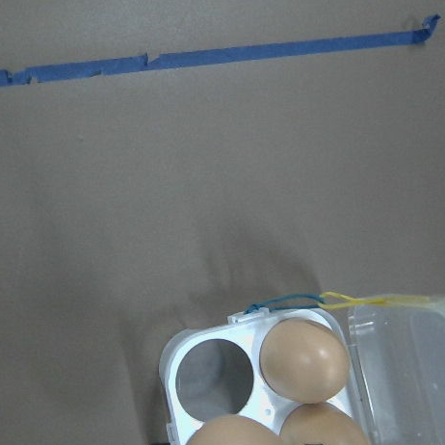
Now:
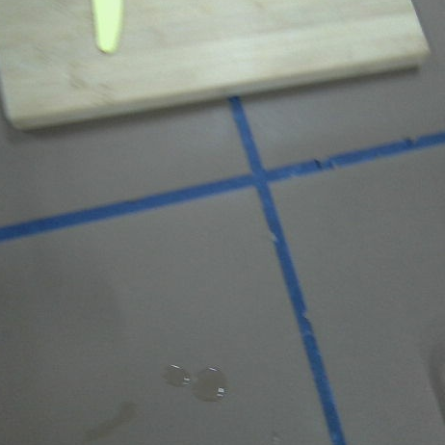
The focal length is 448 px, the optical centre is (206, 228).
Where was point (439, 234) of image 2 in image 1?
[167, 178]
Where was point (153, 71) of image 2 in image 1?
out of view
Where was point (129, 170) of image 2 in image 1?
out of view
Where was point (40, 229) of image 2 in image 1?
out of view
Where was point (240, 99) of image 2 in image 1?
out of view
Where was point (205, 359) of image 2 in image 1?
out of view
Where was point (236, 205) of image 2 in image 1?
out of view
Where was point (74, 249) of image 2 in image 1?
out of view
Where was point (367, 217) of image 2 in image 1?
[66, 149]
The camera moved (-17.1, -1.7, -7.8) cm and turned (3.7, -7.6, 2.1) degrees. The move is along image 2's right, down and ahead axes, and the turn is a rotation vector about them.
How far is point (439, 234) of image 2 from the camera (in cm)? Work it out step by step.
Same point in image 1: (167, 178)
Lens distortion: small
With the camera's turn undone = (167, 178) rotated by (-3.7, 7.6, -2.1) degrees = (225, 208)
Shift in x = 225 − 439 = -214 px
Pixels from centre = 225 − 206 = 19 px
Depth = (focal length × move right − pixels from centre × move ahead) / shift = (448 × (-17.1) − 19 × (-7.8)) / (-214) = (-7660.8 − (-148.2)) / (-214) = -7512.6 / (-214) = 35.1 cm
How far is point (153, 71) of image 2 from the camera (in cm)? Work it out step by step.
Same point in image 1: out of view, so can't triangulate
Estimated depth ≈ 33.2 cm
